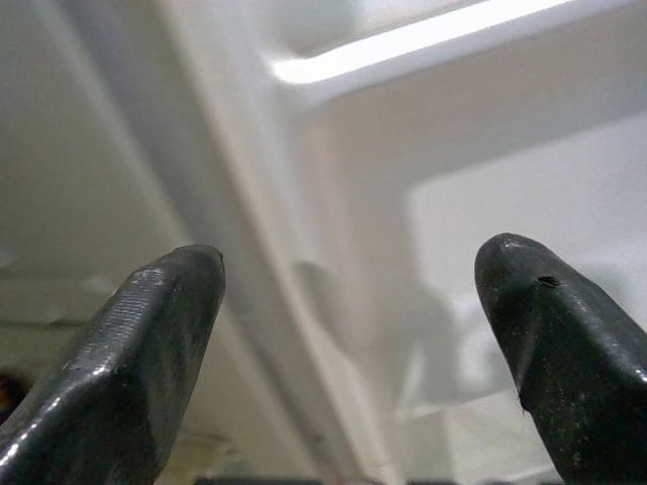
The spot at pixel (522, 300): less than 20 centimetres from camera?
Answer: Yes.
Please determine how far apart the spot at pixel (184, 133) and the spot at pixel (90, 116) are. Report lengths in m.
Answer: Straight line: 0.058 metres.
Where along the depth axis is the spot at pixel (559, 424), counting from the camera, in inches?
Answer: I'd say 2.7 inches.
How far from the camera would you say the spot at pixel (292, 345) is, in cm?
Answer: Estimated at 29.7 centimetres.
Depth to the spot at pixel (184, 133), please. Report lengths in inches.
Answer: Close to 8.0 inches.
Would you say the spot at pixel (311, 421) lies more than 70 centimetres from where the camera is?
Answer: No.
